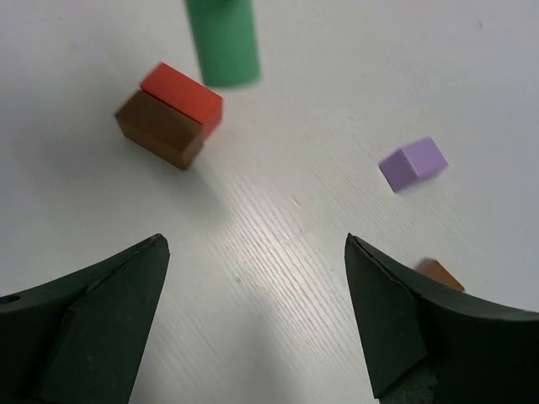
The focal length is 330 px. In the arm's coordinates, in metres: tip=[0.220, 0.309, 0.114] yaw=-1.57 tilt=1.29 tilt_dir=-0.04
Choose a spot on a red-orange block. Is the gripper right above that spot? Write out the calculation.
Red-orange block: at (177, 90)
Going straight down, the gripper lands at: (241, 282)
Offset right in the picture: about -0.058 m
Offset up in the picture: about 0.139 m
Picture right, in the arm's axes = (cos(yaw), sin(yaw)) = (cos(-1.57), sin(-1.57)) = (0.001, -1.000)
Picture up, in the arm's axes = (-sin(yaw), cos(yaw)) = (1.000, 0.001)
Move = offset right * picture right + offset up * picture up = -0.058 * (0.001, -1.000) + 0.139 * (1.000, 0.001) = (0.139, 0.058) m
New position = tip + move = (0.220, 0.309) + (0.139, 0.058) = (0.359, 0.367) m
Length of the move = sqrt(0.139^2 + 0.058^2) = 0.151 m
Lined up (within 0.02 m)? 0.151 >= 0.02, so no
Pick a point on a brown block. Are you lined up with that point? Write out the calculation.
Brown block: at (154, 125)
Going straight down, the gripper lands at: (241, 282)
Offset right in the picture: about -0.071 m
Offset up in the picture: about 0.105 m
Picture right, in the arm's axes = (cos(yaw), sin(yaw)) = (cos(-1.57), sin(-1.57)) = (0.001, -1.000)
Picture up, in the arm's axes = (-sin(yaw), cos(yaw)) = (1.000, 0.001)
Move = offset right * picture right + offset up * picture up = -0.071 * (0.001, -1.000) + 0.105 * (1.000, 0.001) = (0.105, 0.071) m
New position = tip + move = (0.220, 0.309) + (0.105, 0.071) = (0.325, 0.380) m
Length of the move = sqrt(0.105^2 + 0.071^2) = 0.127 m
Lined up (within 0.02 m)? 0.127 >= 0.02, so no
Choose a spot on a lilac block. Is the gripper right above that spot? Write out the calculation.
Lilac block: at (418, 160)
Going straight down, the gripper lands at: (241, 282)
Offset right in the picture: about 0.139 m
Offset up in the picture: about 0.100 m
Picture right, in the arm's axes = (cos(yaw), sin(yaw)) = (cos(-1.57), sin(-1.57)) = (0.001, -1.000)
Picture up, in the arm's axes = (-sin(yaw), cos(yaw)) = (1.000, 0.001)
Move = offset right * picture right + offset up * picture up = 0.139 * (0.001, -1.000) + 0.100 * (1.000, 0.001) = (0.100, -0.139) m
New position = tip + move = (0.220, 0.309) + (0.100, -0.139) = (0.320, 0.170) m
Length of the move = sqrt(0.100^2 + (-0.139)^2) = 0.171 m
Lined up (within 0.02 m)? 0.171 >= 0.02, so no
